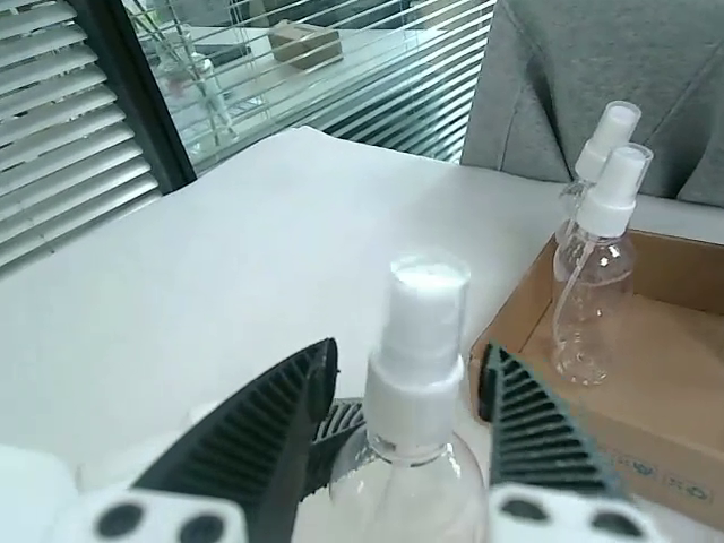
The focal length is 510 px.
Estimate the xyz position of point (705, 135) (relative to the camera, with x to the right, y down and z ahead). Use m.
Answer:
(0.272, -0.112, 0.416)

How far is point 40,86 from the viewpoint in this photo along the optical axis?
549mm

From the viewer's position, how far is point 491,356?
12.5cm

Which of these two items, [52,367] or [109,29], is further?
[109,29]

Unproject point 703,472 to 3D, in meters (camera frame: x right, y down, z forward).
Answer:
(0.150, 0.091, 0.231)

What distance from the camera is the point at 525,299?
355 millimetres

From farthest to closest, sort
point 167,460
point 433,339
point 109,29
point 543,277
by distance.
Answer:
point 109,29 > point 543,277 > point 433,339 > point 167,460

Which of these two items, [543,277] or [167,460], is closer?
[167,460]

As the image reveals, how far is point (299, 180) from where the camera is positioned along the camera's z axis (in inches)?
23.83

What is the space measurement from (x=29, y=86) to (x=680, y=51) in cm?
62.1

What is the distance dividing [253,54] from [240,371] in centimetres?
55.2

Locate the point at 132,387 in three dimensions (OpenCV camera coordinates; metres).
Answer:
(-0.180, 0.087, 0.386)

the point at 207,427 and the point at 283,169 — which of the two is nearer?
the point at 207,427

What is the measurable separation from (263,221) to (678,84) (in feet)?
1.319

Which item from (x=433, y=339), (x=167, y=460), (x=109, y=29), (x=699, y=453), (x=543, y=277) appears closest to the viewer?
(x=167, y=460)

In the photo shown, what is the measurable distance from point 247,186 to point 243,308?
0.219 metres

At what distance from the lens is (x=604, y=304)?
31.1cm

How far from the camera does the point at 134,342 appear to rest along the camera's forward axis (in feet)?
1.402

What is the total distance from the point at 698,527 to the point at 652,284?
0.172 meters

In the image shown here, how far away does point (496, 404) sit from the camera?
10.5cm

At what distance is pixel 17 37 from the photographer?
1.697 feet

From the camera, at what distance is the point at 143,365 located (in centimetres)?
40.3

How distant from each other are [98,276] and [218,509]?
0.507 m
